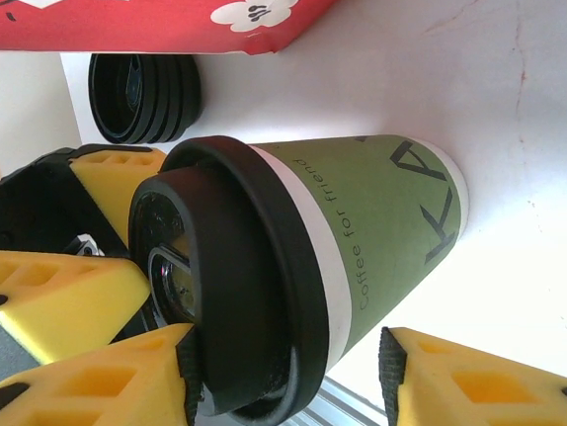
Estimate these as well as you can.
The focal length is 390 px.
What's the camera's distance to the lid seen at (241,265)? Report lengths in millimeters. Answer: approximately 88 mm
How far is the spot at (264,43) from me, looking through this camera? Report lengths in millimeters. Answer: approximately 203 mm
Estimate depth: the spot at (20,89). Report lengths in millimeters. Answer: approximately 646 mm
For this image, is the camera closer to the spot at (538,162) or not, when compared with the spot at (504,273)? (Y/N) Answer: Y
